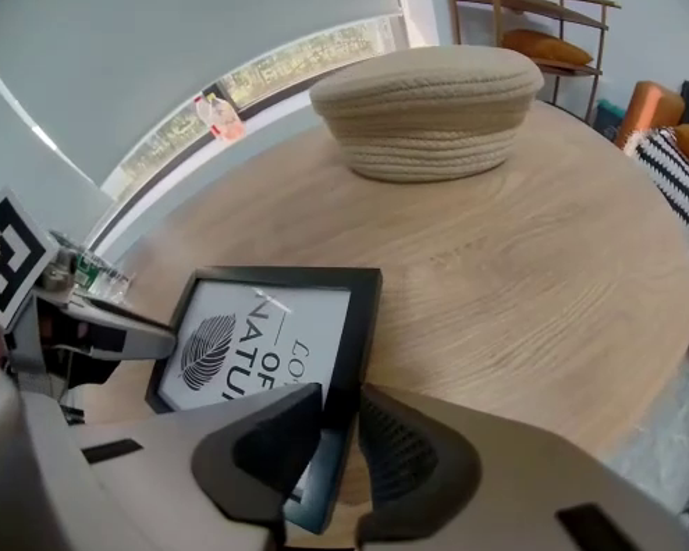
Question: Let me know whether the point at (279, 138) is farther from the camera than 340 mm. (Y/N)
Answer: Y

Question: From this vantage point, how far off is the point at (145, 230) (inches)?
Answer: 34.3 in

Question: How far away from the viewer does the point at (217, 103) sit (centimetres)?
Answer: 67.2 cm

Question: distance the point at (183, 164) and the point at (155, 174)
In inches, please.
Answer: 10.4 in

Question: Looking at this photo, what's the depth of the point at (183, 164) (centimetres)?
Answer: 91.9 cm

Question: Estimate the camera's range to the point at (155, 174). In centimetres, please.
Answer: 95.2 cm

